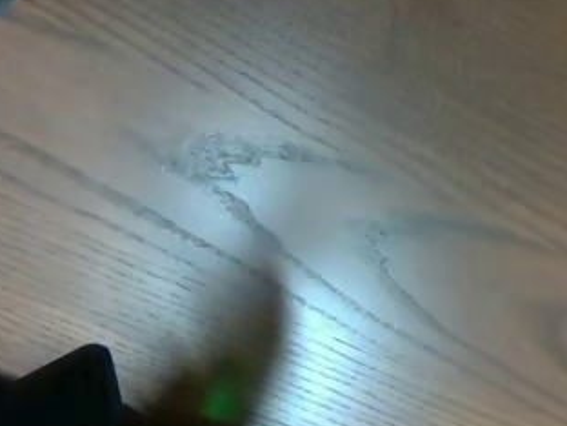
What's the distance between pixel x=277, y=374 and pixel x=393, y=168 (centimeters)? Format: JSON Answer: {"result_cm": 14}
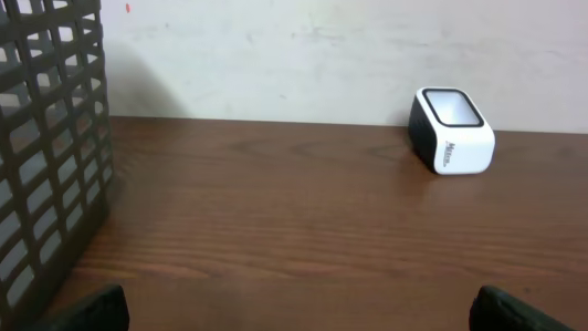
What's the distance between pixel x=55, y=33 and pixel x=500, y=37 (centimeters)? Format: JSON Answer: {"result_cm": 60}
